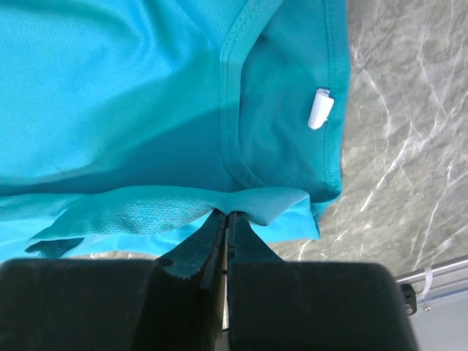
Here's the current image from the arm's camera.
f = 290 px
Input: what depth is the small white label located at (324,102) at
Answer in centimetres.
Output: Around 20.2 cm.
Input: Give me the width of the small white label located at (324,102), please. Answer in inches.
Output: It measures about 0.5 in.
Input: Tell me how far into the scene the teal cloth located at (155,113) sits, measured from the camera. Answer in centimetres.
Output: About 21.0 cm.
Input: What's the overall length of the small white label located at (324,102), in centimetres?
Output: 2.9 cm end to end.
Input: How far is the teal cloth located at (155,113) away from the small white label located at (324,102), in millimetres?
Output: 122 mm or so.
